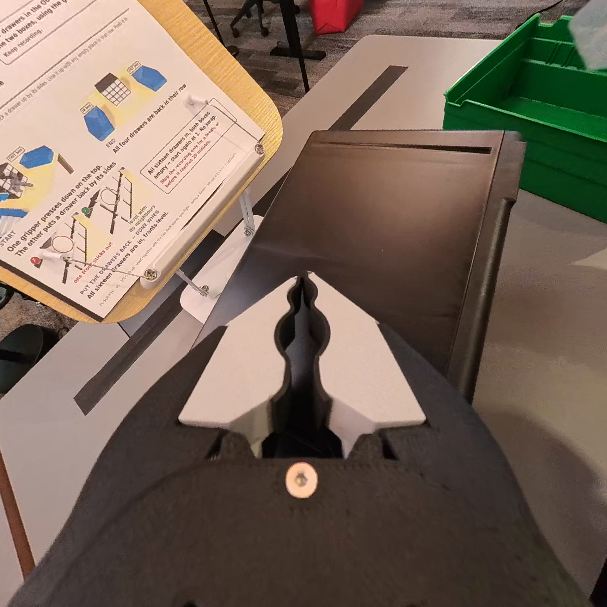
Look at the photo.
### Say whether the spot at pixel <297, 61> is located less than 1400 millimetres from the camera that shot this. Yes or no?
no

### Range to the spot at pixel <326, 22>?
The spot at pixel <326, 22> sits about 2075 millimetres away.

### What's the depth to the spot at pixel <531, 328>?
Approximately 313 millimetres.

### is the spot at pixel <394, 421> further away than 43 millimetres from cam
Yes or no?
yes

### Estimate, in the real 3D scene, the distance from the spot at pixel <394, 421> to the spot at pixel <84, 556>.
It comes to 63 millimetres.

